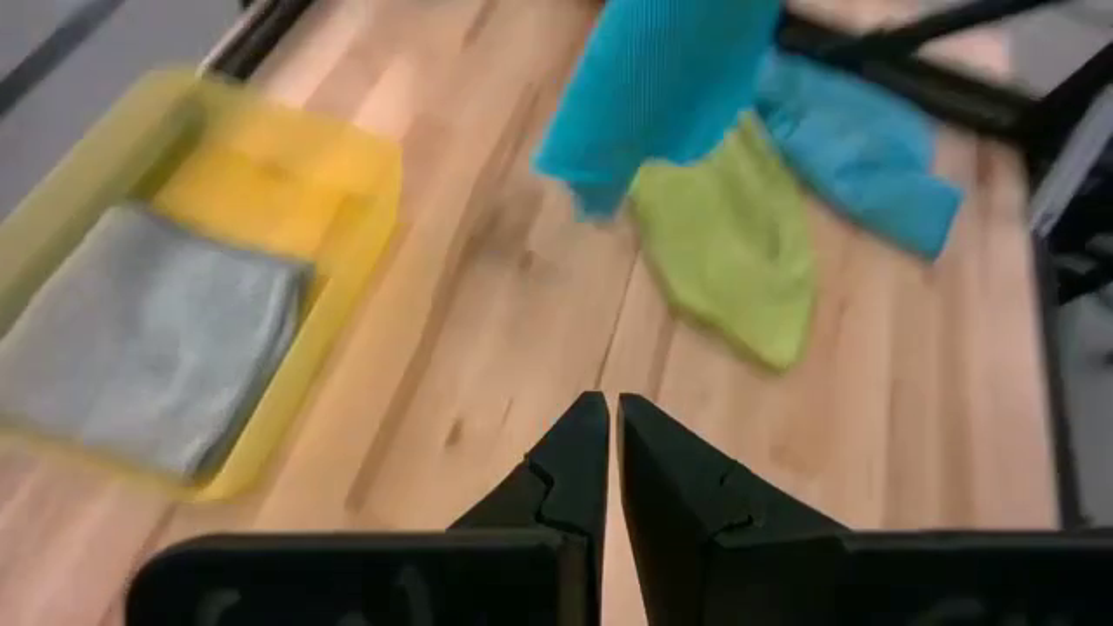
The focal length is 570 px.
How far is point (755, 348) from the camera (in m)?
0.430
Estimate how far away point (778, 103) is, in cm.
52.4
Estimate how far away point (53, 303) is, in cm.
34.2
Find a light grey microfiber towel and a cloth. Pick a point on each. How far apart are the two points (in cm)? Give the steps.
Light grey microfiber towel: pixel (145, 345), depth ≈ 34.9 cm
Cloth: pixel (720, 216), depth ≈ 47.8 cm
Gap across the image ≈ 41.0 cm
Depth gap = 47.8 − 34.9 = 12.9 cm
Total distance = √(gap across the image² + depth gap²) = √(41.0² + 12.9²) = 43.0 cm
